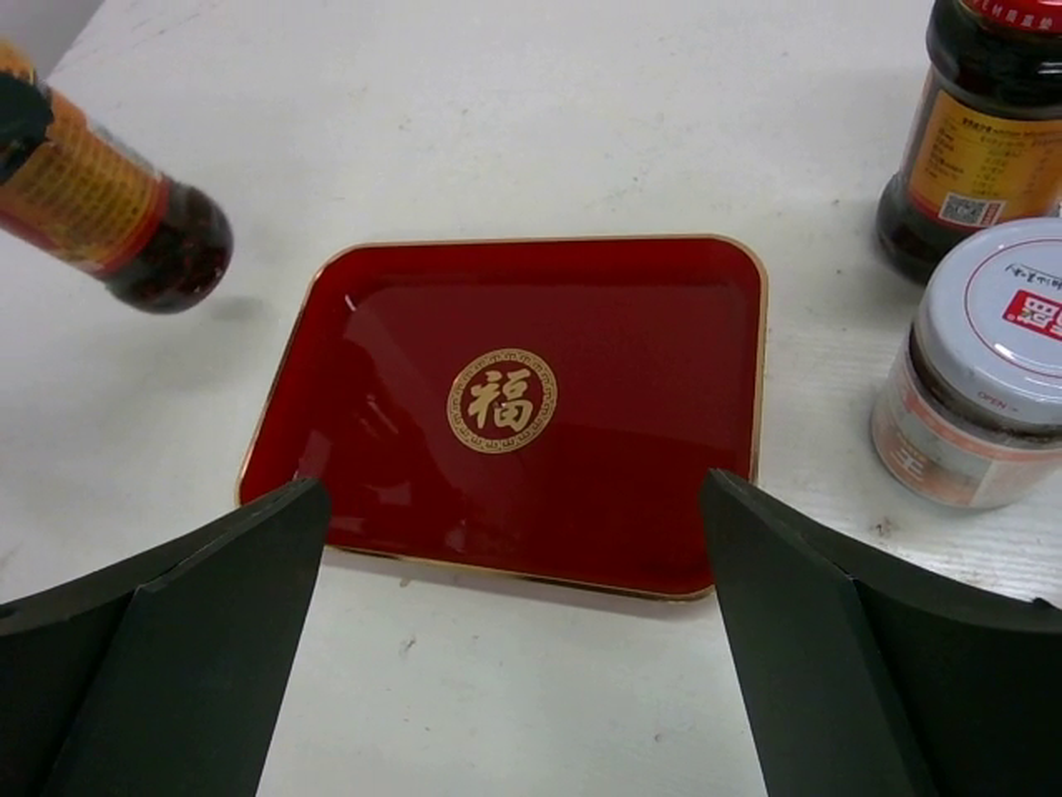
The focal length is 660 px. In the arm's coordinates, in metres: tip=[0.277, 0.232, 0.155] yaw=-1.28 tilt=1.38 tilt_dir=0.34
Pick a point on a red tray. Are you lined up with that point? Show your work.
Red tray: at (666, 465)
Going straight down, the gripper lands at: (618, 606)
Offset right in the picture ≈ 0.026 m
Offset up in the picture ≈ 0.057 m
Picture right, in the arm's axes = (cos(yaw), sin(yaw)) = (cos(-1.28), sin(-1.28)) = (0.287, -0.958)
Picture up, in the arm's axes = (-sin(yaw), cos(yaw)) = (0.958, 0.287)
Move = offset right × picture right + offset up × picture up = 0.026 × (0.287, -0.958) + 0.057 × (0.958, 0.287) = (0.062, -0.009) m
New position = tip + move = (0.277, 0.232) + (0.062, -0.009) = (0.339, 0.223) m
Distance to move = √(0.062² + (-0.009)²) = 0.063 m
Lined up (within 0.02 m)? 0.063 ≥ 0.02, so no
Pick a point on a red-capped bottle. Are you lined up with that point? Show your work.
Red-capped bottle: at (978, 133)
Going straight down, the gripper lands at: (618, 606)
Offset right in the picture ≈ 0.146 m
Offset up in the picture ≈ 0.123 m
Picture right, in the arm's axes = (cos(yaw), sin(yaw)) = (cos(-1.28), sin(-1.28)) = (0.287, -0.958)
Picture up, in the arm's axes = (-sin(yaw), cos(yaw)) = (0.958, 0.287)
Move = offset right × picture right + offset up × picture up = 0.146 × (0.287, -0.958) + 0.123 × (0.958, 0.287) = (0.160, -0.105) m
New position = tip + move = (0.277, 0.232) + (0.160, -0.105) = (0.437, 0.127) m
Distance to move = √(0.160² + (-0.105)²) = 0.191 m
Lined up (within 0.02 m)? 0.191 ≥ 0.02, so no
